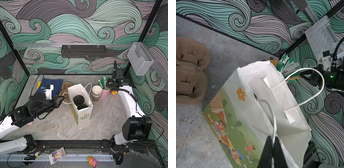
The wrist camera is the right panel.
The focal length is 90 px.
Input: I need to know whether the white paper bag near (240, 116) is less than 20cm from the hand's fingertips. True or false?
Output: true
